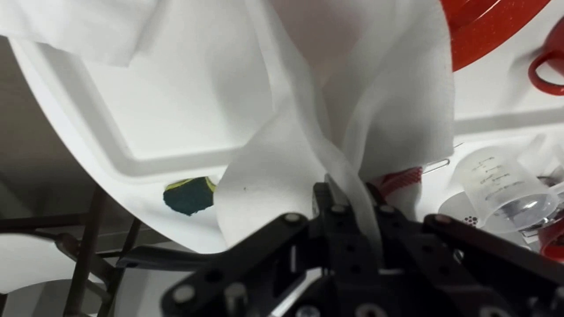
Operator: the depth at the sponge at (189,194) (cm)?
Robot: 40.7 centimeters
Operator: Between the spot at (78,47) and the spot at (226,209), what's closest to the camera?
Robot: the spot at (226,209)
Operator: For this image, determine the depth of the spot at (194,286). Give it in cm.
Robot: 8.7 centimeters
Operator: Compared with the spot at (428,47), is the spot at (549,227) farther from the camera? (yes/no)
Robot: yes
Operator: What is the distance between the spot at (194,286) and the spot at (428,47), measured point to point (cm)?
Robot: 14.2 centimeters
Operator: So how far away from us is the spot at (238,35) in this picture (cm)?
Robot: 27.9 centimeters
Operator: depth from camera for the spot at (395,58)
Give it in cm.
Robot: 15.6 centimeters
